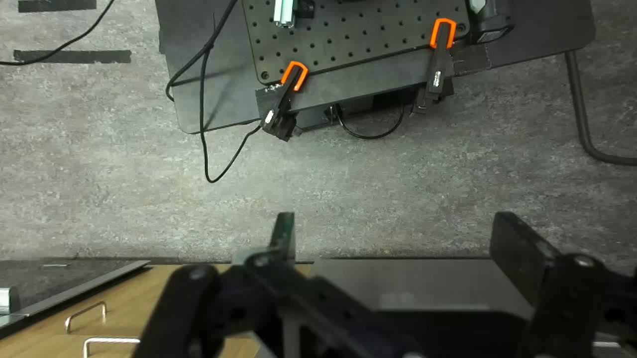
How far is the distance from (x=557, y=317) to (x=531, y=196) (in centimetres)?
128.3

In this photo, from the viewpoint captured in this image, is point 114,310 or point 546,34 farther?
point 114,310

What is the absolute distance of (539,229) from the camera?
46.94 inches

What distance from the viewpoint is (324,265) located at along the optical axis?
1.07 m

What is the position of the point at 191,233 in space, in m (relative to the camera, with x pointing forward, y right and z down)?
(1.352, -0.473, 0.201)

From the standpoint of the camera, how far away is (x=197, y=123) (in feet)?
1.86

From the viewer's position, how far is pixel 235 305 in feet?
0.37

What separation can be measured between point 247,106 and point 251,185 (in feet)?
2.58

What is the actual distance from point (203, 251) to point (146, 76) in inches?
27.25

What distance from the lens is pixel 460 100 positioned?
122.1 cm

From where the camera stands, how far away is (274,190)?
4.289 feet

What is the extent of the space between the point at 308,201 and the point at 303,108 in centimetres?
76.4

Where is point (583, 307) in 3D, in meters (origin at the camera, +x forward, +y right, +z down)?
(0.087, 0.063, 0.030)

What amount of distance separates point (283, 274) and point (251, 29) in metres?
0.49

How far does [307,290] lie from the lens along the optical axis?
0.308 ft

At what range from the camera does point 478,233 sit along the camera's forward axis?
1.22 meters

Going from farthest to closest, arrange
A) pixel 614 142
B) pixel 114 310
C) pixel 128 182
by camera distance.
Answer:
pixel 128 182 > pixel 614 142 > pixel 114 310

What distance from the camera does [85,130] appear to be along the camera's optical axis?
1.41 m

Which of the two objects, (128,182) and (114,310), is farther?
(128,182)

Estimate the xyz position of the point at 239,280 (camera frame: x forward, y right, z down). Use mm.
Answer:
(113, -25, 31)

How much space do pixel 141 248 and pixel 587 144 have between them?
1589 millimetres

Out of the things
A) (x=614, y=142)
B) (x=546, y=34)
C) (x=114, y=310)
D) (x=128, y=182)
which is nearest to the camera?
(x=546, y=34)

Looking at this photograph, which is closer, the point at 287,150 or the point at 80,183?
the point at 287,150
